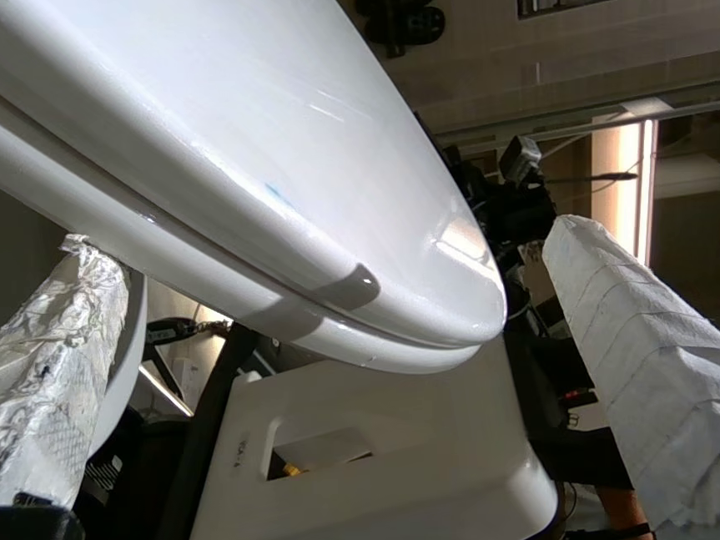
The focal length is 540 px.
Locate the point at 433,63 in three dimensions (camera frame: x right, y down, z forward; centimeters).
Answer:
(20.6, -60.9, 162.9)

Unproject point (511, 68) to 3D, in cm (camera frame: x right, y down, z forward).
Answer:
(42.9, -58.2, 162.9)

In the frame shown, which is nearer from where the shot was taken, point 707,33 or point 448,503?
point 448,503

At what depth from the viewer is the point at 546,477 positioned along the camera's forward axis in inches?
13.11

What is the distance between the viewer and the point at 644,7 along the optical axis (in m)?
1.577

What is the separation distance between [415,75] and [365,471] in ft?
4.856

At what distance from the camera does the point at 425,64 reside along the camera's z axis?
1632 millimetres

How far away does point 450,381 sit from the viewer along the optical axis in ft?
1.254

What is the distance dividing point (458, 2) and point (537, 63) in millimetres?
287

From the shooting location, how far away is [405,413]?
39.2 centimetres

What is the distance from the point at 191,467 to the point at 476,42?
1.509m

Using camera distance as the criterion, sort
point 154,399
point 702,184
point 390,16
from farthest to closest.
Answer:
point 702,184, point 390,16, point 154,399

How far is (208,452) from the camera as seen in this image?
42.8 cm

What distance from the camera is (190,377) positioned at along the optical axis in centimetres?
80.6

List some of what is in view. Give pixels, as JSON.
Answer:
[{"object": "small turquoise fleck", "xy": [274, 192]}]

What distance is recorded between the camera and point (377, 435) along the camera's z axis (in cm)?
41.6

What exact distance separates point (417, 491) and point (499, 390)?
0.084m

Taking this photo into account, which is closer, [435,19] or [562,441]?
[562,441]
